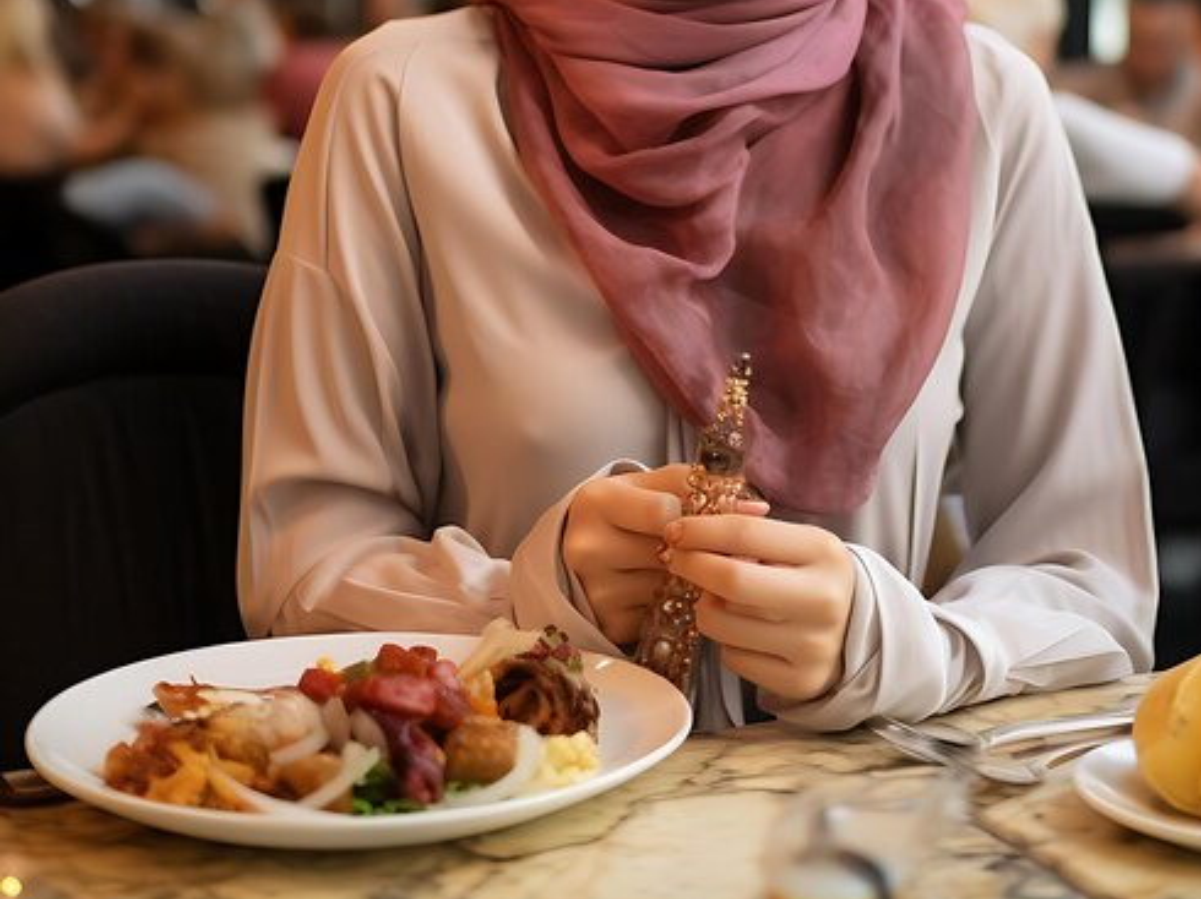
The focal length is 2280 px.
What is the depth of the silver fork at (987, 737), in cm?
119.5
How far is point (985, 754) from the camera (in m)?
1.160
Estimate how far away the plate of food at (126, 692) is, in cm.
101.7
